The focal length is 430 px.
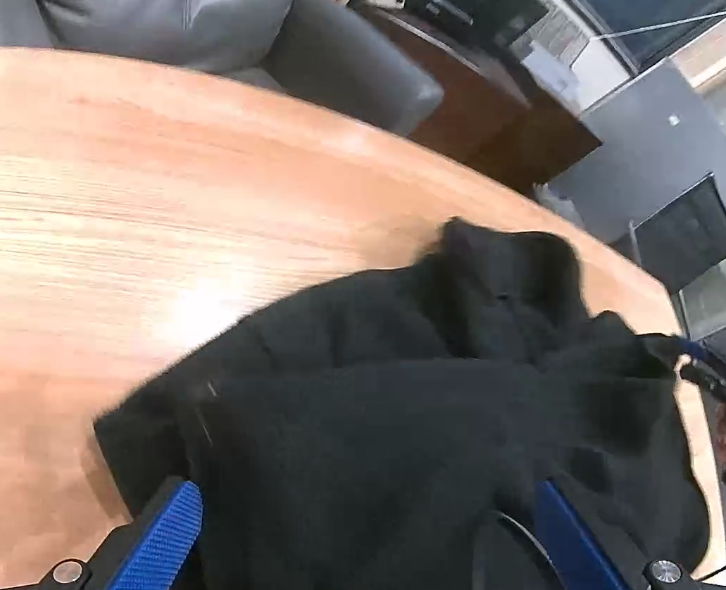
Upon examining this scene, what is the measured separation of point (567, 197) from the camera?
187.7cm

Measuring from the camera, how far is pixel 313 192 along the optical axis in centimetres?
27.6

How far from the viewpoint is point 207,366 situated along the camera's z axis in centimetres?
17.3

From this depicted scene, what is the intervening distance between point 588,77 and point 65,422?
216.1cm

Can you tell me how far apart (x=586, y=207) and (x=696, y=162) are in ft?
1.90

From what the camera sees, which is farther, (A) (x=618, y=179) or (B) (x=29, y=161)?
(A) (x=618, y=179)

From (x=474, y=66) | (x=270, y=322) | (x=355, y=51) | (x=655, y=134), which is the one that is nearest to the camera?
(x=270, y=322)

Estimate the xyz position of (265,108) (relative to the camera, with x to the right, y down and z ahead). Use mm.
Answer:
(-70, -138, 295)

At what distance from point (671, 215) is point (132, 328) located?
4.976 ft

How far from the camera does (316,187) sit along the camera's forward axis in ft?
0.92

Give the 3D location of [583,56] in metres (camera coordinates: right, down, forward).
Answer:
(0.933, -1.085, 1.537)

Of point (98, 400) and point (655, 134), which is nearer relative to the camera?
point (98, 400)

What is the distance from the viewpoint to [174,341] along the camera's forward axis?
183 millimetres

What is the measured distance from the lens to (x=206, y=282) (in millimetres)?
205

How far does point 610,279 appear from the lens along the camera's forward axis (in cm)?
52.5

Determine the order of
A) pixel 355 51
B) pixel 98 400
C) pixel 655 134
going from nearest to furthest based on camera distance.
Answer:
pixel 98 400, pixel 355 51, pixel 655 134

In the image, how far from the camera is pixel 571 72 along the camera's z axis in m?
1.34

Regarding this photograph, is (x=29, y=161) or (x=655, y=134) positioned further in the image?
(x=655, y=134)

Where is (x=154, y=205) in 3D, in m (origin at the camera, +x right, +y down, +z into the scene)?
(-0.109, -0.050, 0.210)

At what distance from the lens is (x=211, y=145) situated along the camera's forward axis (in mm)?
252

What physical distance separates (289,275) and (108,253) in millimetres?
96

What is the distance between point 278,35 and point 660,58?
1.78 metres

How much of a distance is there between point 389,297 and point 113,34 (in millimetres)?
676
